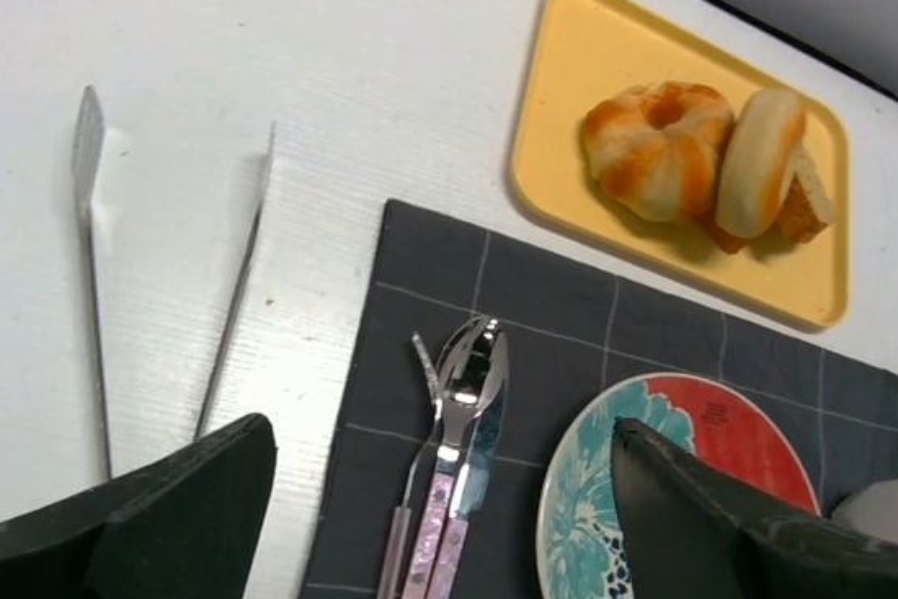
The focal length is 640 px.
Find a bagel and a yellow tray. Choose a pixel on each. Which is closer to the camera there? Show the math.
Bagel: at (655, 139), depth ~ 43.1 cm
Yellow tray: at (600, 43), depth ~ 50.7 cm
Depths: 43.1 < 50.7
Closer to the camera: bagel
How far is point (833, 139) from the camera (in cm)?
57.7
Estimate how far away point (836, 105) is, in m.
0.599
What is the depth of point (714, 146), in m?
0.430
